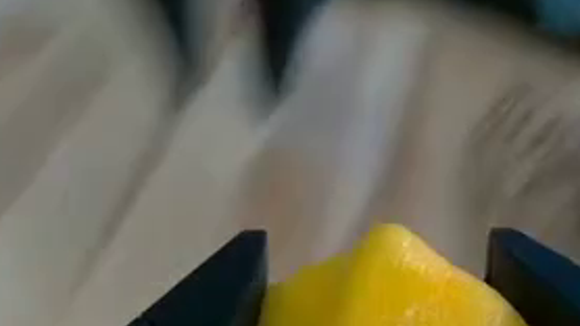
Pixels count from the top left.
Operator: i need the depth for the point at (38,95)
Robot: 13.8 inches.
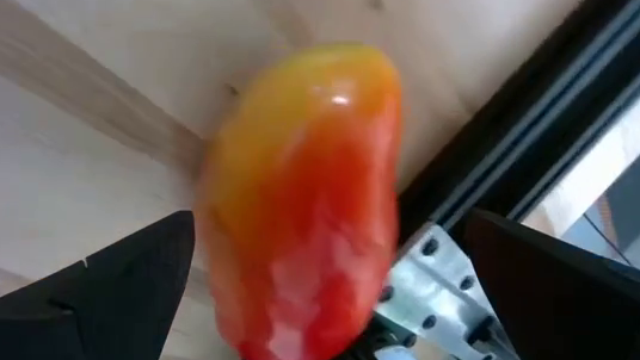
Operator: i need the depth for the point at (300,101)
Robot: 3.5 inches.
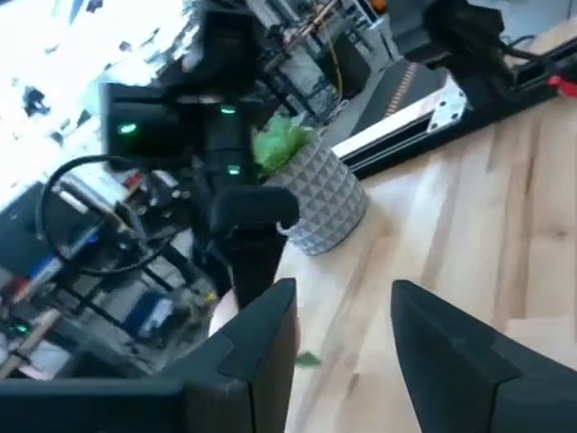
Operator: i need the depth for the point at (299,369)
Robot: 16.3 inches.
